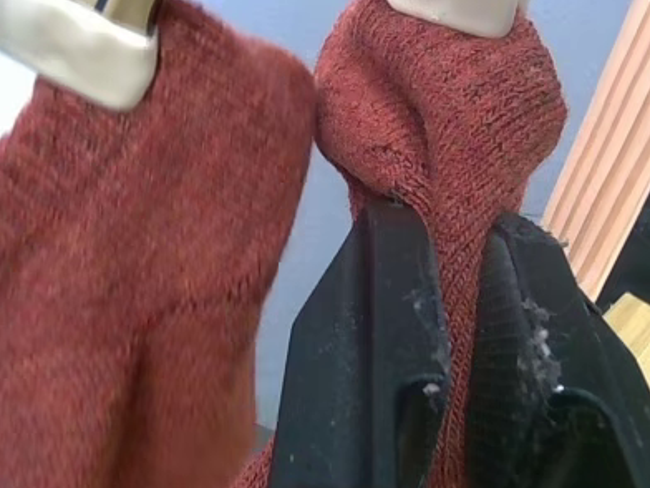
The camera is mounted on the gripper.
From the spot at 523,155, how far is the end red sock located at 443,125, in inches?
approx. 0.5 inches

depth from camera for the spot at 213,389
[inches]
approx. 3.8 inches

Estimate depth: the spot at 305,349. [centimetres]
approx. 6.9 centimetres

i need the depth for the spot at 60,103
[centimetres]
approx. 8.0 centimetres

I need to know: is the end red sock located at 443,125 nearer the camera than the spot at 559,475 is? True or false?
false

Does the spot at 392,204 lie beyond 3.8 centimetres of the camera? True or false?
true

